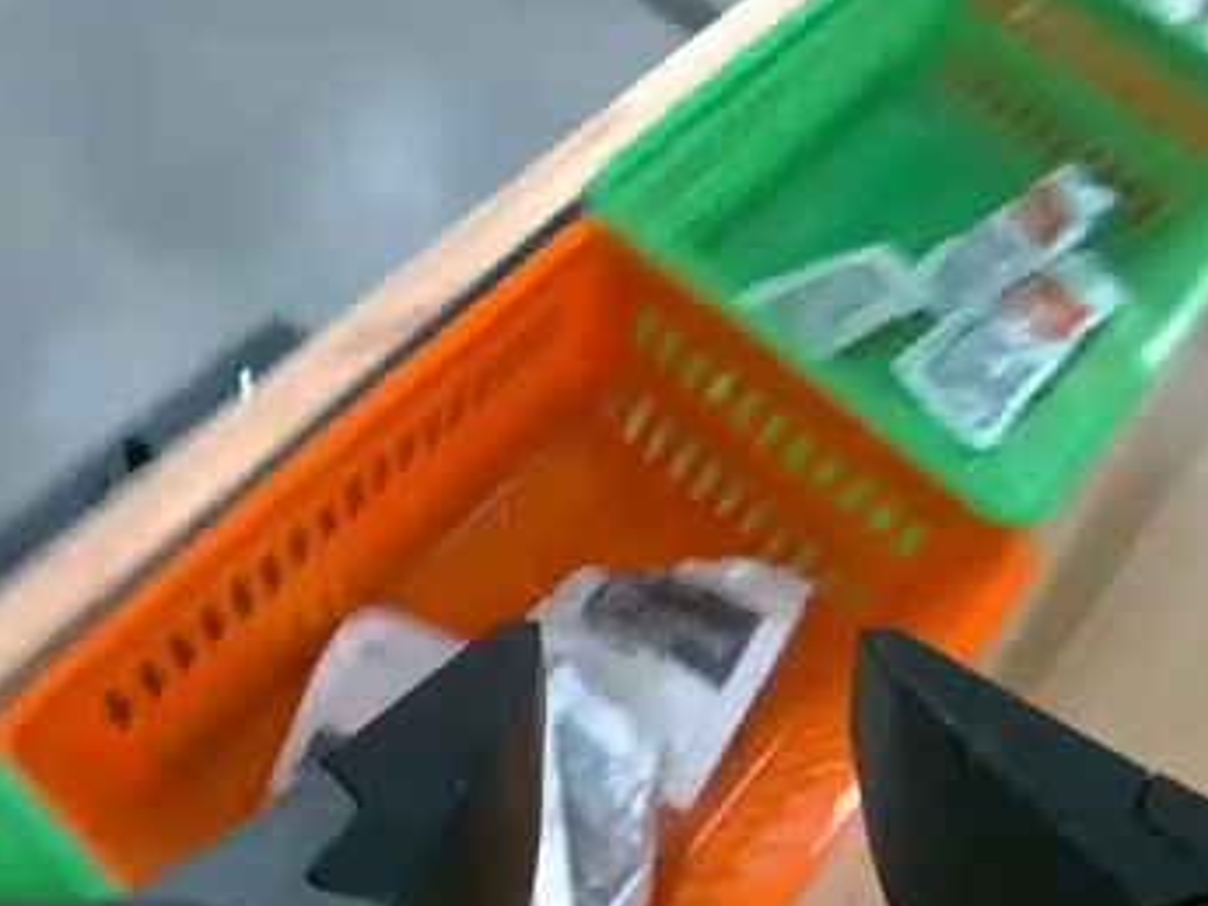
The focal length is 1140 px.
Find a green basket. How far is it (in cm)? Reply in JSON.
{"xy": [971, 68], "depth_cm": 31.5}
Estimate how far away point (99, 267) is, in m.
1.251
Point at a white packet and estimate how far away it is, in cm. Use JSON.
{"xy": [978, 365], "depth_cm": 28.7}
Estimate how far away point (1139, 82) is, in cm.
28.8
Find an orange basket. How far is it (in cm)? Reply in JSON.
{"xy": [589, 432], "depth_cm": 26.8}
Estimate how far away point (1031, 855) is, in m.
0.072
